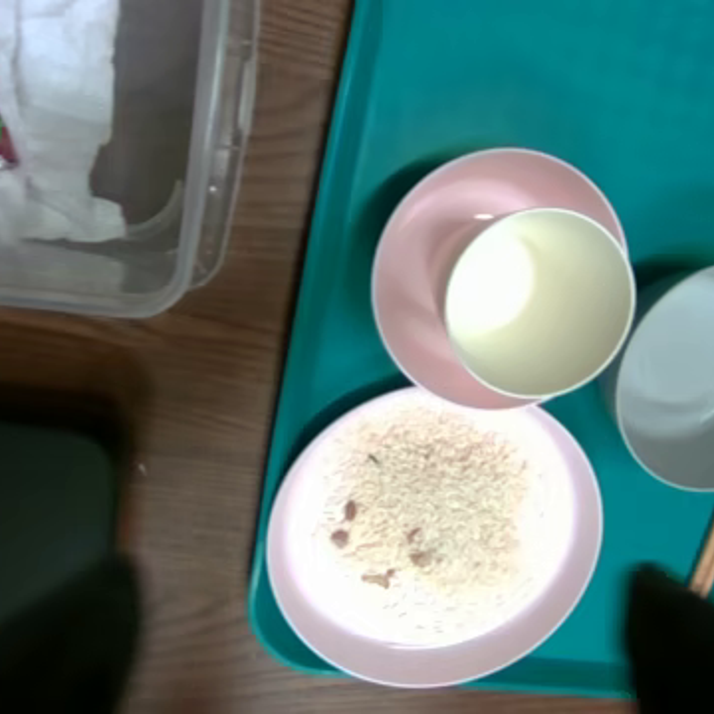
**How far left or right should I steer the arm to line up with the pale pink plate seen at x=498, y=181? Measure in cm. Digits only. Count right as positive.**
5.0

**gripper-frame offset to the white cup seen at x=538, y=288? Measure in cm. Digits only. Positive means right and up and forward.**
7.5, -3.6, 22.9

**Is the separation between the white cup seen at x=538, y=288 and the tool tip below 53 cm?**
Yes

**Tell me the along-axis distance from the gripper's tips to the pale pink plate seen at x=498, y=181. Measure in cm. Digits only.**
22.1

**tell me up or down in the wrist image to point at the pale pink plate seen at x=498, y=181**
up

